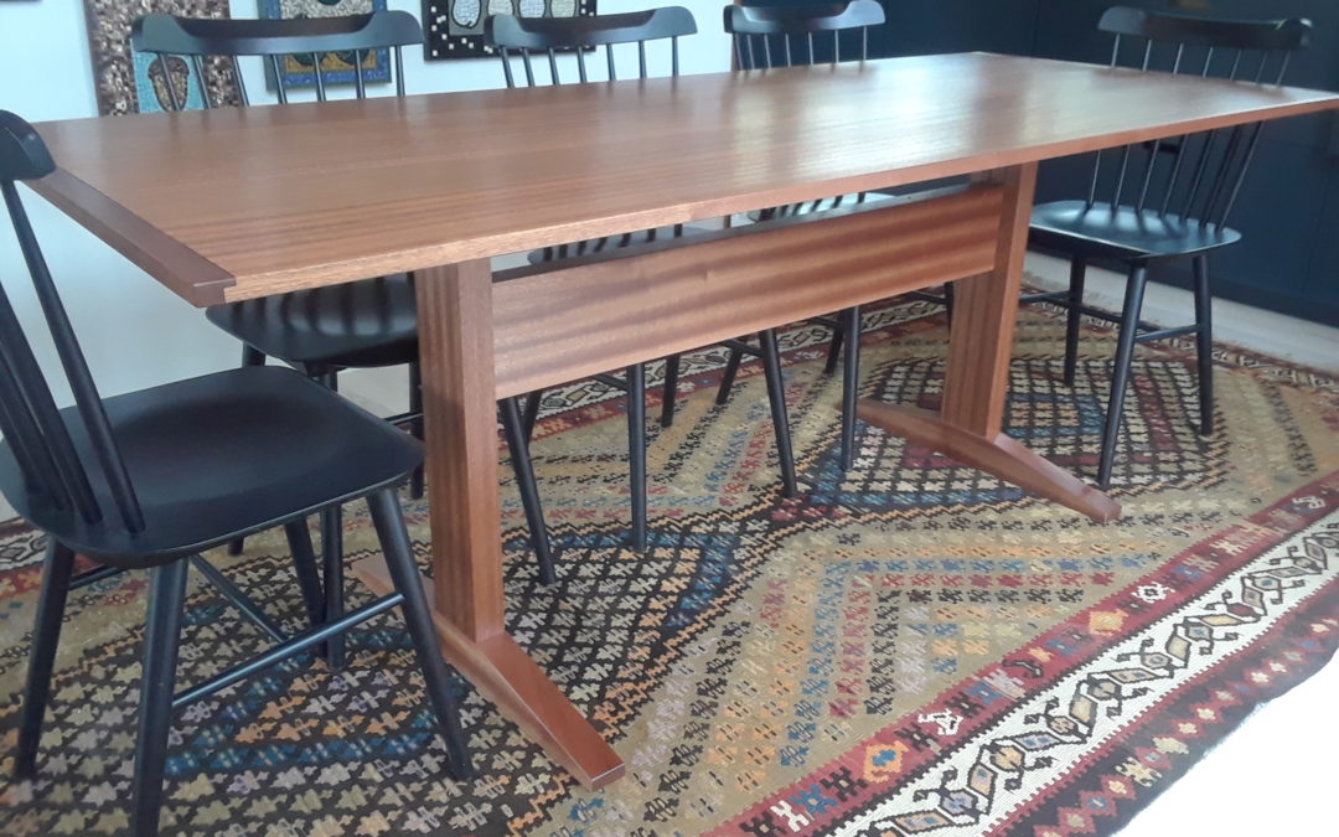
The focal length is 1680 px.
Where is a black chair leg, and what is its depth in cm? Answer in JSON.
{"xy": [332, 551], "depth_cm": 235.0}
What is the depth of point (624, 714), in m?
2.379
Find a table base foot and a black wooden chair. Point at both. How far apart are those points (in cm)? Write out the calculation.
Table base foot: pixel (516, 691), depth ~ 231.0 cm
Black wooden chair: pixel (335, 306), depth ~ 252.9 cm
Gap across the image ~ 61.6 cm
Depth gap = 252.9 - 231.0 = 21.9 cm
Straight-line distance = sqrt(gap across the image**2 + depth gap**2) = sqrt(61.6**2 + 21.9**2) = 65.4 cm
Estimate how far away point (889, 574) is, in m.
2.726
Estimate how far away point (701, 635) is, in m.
2.553
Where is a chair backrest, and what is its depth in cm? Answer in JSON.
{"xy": [278, 46], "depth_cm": 264.7}
